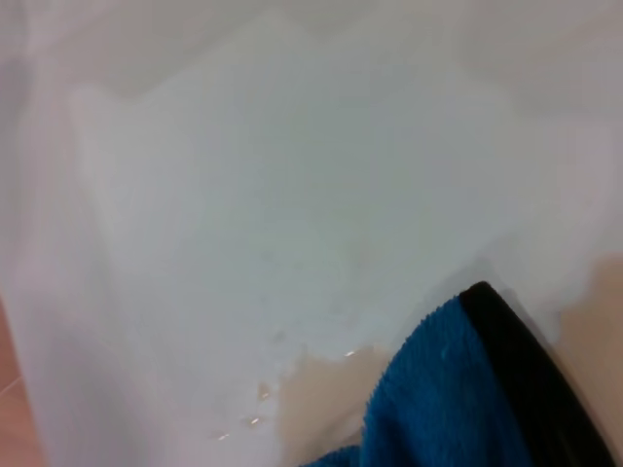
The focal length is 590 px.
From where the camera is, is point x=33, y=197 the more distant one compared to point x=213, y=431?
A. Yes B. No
A
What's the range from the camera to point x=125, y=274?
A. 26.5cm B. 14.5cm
A
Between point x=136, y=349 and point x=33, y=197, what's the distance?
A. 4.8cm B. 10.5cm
B
